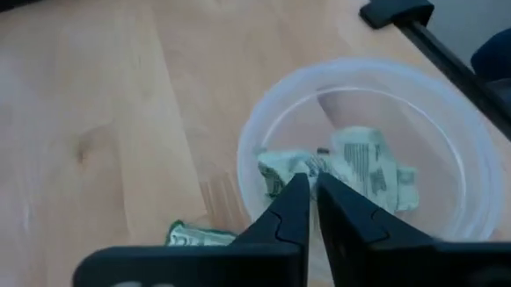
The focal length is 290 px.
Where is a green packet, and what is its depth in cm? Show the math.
Pixel: (186, 235)
Opposite edges: (168, 233), (231, 233)
Apparent span = 231 − 168 = 63 px
Physical span ≈ 3.5 cm
Depth = focal length × physical span ÷ apparent span = 290 × 3.5 ÷ 63 = 16.1 cm
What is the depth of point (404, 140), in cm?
17.8
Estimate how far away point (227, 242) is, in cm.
15.1
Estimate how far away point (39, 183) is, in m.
0.188
